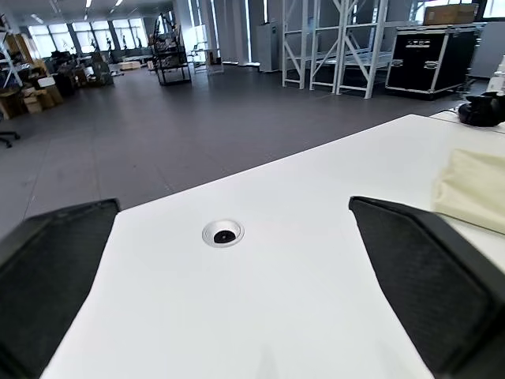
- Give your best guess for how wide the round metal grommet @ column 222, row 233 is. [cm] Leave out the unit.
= 6.4
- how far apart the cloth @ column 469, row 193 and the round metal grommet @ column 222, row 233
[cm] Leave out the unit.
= 43.3
